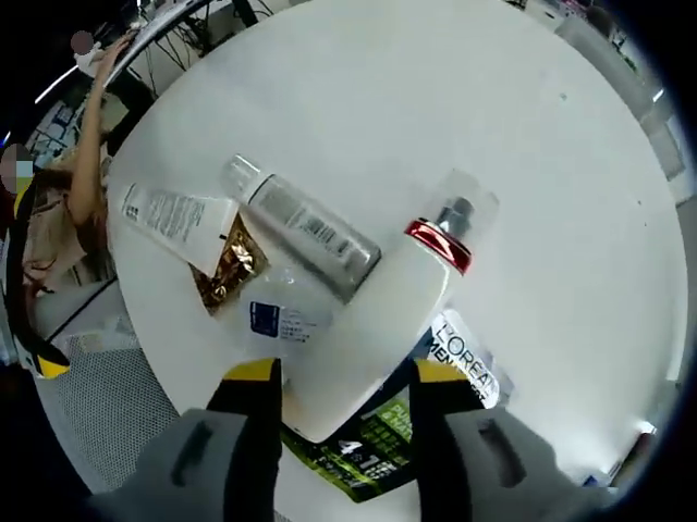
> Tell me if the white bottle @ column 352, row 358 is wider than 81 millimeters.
No.
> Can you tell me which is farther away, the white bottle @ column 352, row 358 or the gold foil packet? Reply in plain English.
My answer is the gold foil packet.
